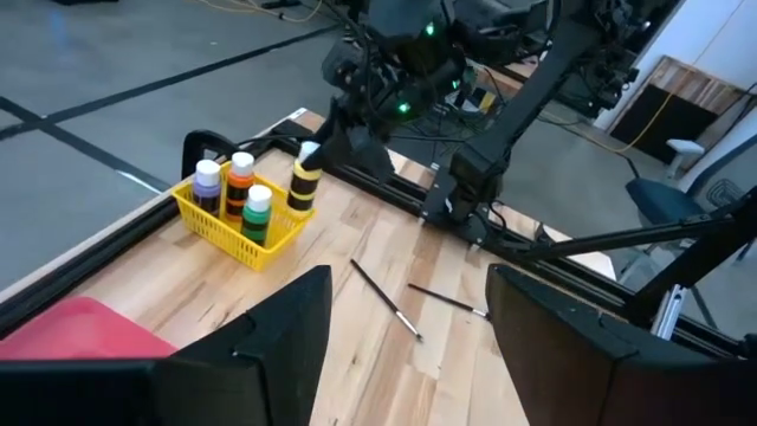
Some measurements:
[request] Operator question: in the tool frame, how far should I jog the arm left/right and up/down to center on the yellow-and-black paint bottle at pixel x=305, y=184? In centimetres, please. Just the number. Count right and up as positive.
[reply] [-10.2, -6.5]
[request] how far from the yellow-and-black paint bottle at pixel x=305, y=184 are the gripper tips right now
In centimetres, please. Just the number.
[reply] 37.0
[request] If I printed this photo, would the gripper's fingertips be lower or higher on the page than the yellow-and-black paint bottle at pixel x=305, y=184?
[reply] lower
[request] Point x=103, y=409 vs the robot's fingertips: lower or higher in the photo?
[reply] lower
